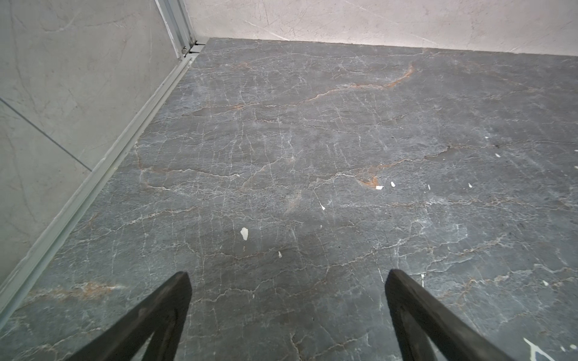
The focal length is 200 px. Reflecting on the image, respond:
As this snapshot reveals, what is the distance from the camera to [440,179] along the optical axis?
0.20 meters

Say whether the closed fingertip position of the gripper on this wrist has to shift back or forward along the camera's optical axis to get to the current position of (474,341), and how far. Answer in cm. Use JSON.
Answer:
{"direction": "back", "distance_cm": 4.2}

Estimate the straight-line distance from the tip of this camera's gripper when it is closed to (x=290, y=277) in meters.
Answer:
0.06

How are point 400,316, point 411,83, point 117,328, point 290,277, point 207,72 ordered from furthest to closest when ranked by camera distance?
point 207,72
point 411,83
point 290,277
point 400,316
point 117,328

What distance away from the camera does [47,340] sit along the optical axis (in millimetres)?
132

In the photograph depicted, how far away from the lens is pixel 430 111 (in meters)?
0.25

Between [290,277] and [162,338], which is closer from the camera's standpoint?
[162,338]

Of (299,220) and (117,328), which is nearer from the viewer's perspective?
(117,328)

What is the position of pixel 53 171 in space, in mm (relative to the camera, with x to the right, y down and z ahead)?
(-268, -1, 229)

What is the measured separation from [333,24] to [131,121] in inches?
15.10

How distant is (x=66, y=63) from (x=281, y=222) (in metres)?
0.30

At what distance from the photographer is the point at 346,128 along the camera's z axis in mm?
235

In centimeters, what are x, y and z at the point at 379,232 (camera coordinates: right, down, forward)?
(7.5, 4.7, 16.7)

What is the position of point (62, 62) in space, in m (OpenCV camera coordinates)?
(-0.258, -0.116, 0.229)

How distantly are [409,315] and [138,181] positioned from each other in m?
0.23

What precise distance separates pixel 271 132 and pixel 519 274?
0.24 m

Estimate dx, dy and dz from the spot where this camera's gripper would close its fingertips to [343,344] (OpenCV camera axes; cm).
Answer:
(3.5, 5.2, 3.4)

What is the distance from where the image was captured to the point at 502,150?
8.40 inches

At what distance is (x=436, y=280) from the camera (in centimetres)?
14.7

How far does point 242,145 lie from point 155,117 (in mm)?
124

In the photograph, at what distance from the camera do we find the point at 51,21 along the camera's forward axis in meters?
0.22

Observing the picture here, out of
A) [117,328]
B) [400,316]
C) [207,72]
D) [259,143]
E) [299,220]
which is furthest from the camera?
[207,72]

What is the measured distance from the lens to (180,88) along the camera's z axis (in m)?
0.28

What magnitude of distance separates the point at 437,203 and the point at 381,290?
9.3cm

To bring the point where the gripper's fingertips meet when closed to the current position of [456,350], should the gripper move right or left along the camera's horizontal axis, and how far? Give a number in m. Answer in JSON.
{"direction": "right", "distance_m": 0.046}

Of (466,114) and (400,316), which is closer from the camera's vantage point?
(400,316)

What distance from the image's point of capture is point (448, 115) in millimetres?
244
